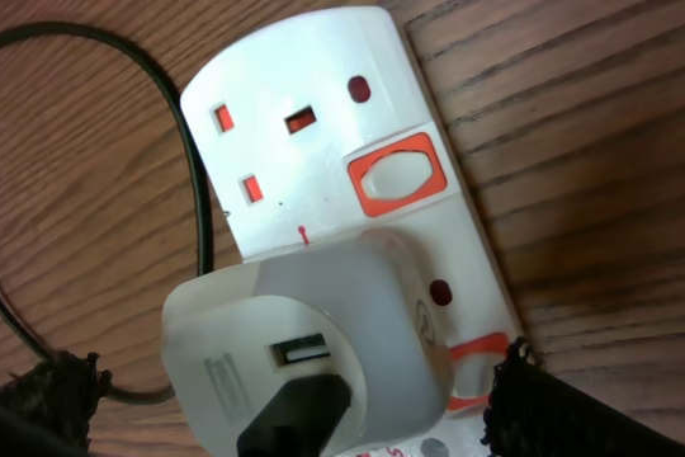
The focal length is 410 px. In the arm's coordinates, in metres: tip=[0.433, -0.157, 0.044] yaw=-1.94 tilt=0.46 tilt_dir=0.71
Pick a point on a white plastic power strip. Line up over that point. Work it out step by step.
White plastic power strip: pixel (313, 141)
Where the gripper would land: (296, 377)
Offset right in the picture ~ -0.007 m, after correcting for the viewing angle (in raw pixels, the point is right of the landing spot)
Offset up in the picture ~ 0.053 m
Picture right, in the arm's axes = (cos(yaw), sin(yaw)) = (cos(-1.94), sin(-1.94)) = (-0.361, -0.933)
Picture up, in the arm's axes = (-sin(yaw), cos(yaw)) = (0.933, -0.361)
Move = offset right * picture right + offset up * picture up = -0.007 * (-0.361, -0.933) + 0.053 * (0.933, -0.361) = (0.052, -0.013) m
Target = tip + move = (0.433, -0.157) + (0.052, -0.013) = (0.485, -0.170) m
Length of the move = sqrt(0.052**2 + (-0.013)**2) = 0.054 m
Lined up before the move (within 0.02 m)? 0.054 >= 0.02, so no
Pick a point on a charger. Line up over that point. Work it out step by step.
Charger: pixel (390, 317)
Where the gripper would land: (296, 377)
Offset right in the picture ~ 0.021 m
Offset up in the picture ~ 0.021 m
Picture right, in the arm's axes = (cos(yaw), sin(yaw)) = (cos(-1.94), sin(-1.94)) = (-0.361, -0.933)
Picture up, in the arm's axes = (-sin(yaw), cos(yaw)) = (0.933, -0.361)
Move = offset right * picture right + offset up * picture up = 0.021 * (-0.361, -0.933) + 0.021 * (0.933, -0.361) = (0.012, -0.027) m
Target = tip + move = (0.433, -0.157) + (0.012, -0.027) = (0.445, -0.184) m
Length of the move = sqrt(0.012**2 + (-0.027)**2) = 0.030 m
Lined up before the move (within 0.02 m)? 0.030 >= 0.02, so no
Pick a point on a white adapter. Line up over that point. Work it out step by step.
White adapter: pixel (277, 319)
Where the gripper would land: (296, 377)
Offset right in the picture ~ -0.001 m
Offset up in the picture ~ 0.018 m
Picture right, in the arm's axes = (cos(yaw), sin(yaw)) = (cos(-1.94), sin(-1.94)) = (-0.361, -0.933)
Picture up, in the arm's axes = (-sin(yaw), cos(yaw)) = (0.933, -0.361)
Move = offset right * picture right + offset up * picture up = -0.001 * (-0.361, -0.933) + 0.018 * (0.933, -0.361) = (0.017, -0.006) m
Target = tip + move = (0.433, -0.157) + (0.017, -0.006) = (0.450, -0.163) m
Length of the move = sqrt(0.017**2 + (-0.006)**2) = 0.018 m
Lined up before the move (within 0.02 m)? 0.018 < 0.02, so yes
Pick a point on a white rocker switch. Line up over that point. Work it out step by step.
White rocker switch: pixel (398, 174)
Where the gripper would land: (296, 377)
Offset right in the picture ~ 0.016 m
Offset up in the picture ~ 0.045 m
Picture right, in the arm's axes = (cos(yaw), sin(yaw)) = (cos(-1.94), sin(-1.94)) = (-0.361, -0.933)
Picture up, in the arm's axes = (-sin(yaw), cos(yaw)) = (0.933, -0.361)
Move = offset right * picture right + offset up * picture up = 0.016 * (-0.361, -0.933) + 0.045 * (0.933, -0.361) = (0.036, -0.031) m
Target = tip + move = (0.433, -0.157) + (0.036, -0.031) = (0.469, -0.188) m
Length of the move = sqrt(0.036**2 + (-0.031)**2) = 0.048 m
Lined up before the move (within 0.02 m)? 0.048 >= 0.02, so no
